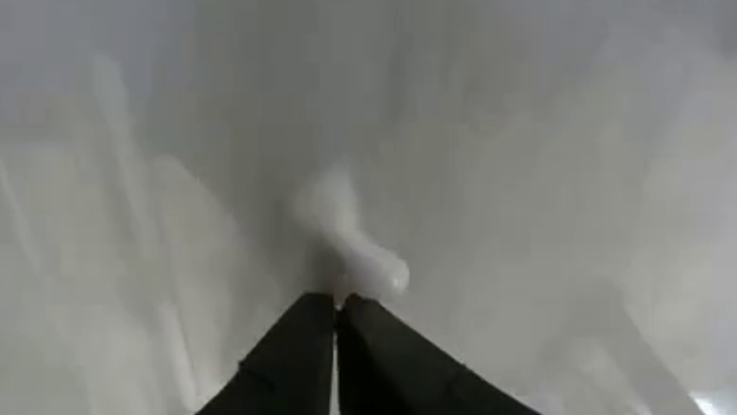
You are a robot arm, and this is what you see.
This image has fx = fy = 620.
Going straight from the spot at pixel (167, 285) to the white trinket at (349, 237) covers 3.0 cm.
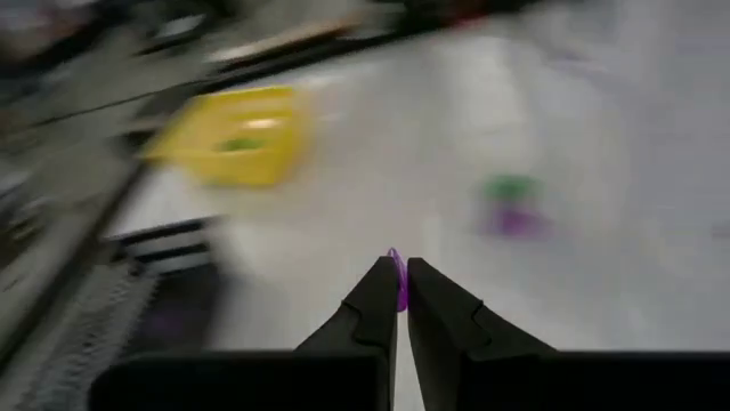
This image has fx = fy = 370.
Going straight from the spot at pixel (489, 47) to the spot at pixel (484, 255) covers 29.2 cm.
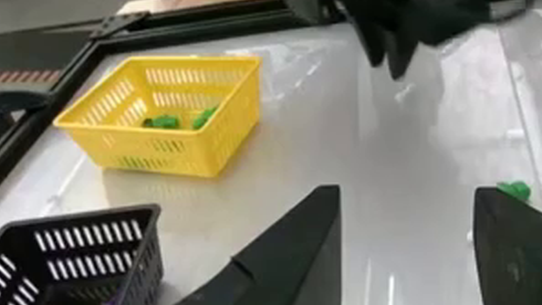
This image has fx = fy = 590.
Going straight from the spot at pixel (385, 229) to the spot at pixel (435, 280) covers 5.6 cm.
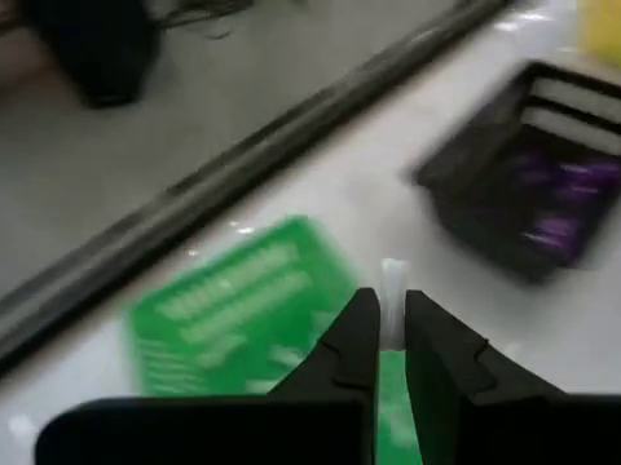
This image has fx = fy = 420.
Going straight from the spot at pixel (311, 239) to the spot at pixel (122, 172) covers 175.0 cm.
